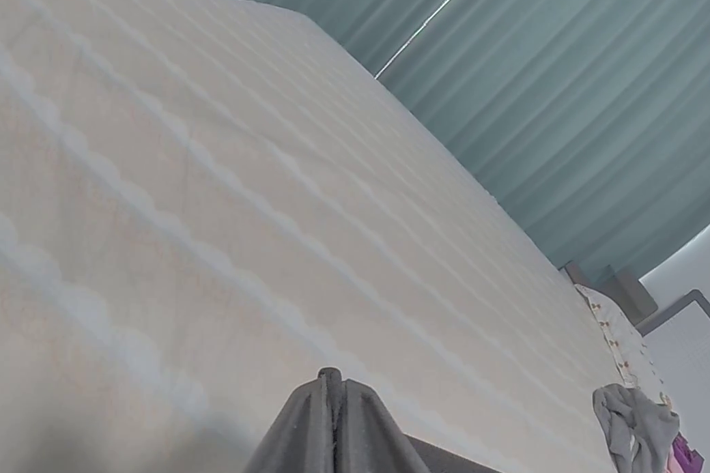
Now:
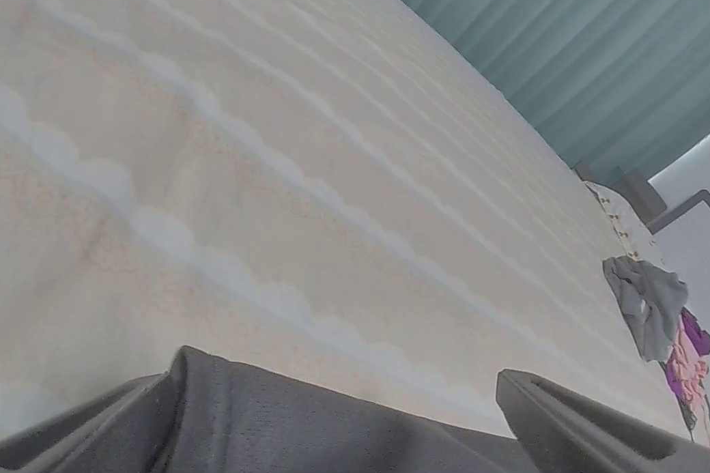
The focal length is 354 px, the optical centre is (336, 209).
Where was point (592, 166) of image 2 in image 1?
[583, 266]
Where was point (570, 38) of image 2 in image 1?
[566, 140]
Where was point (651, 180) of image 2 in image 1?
[642, 279]
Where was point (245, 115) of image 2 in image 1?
[191, 360]
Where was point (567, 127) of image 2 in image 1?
[560, 227]
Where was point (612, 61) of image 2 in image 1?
[606, 161]
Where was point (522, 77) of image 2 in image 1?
[518, 177]
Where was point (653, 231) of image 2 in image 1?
[644, 334]
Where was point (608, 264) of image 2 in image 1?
[598, 396]
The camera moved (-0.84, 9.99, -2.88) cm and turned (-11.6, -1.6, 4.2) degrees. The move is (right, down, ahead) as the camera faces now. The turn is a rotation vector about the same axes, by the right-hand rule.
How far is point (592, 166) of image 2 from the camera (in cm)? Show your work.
In image 1: (583, 266)
Lens distortion: too large to triangulate
Depth ≈ 164.3 cm
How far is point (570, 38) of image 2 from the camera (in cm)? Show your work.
In image 1: (566, 140)
Lens distortion: too large to triangulate
Depth ≈ 127.7 cm
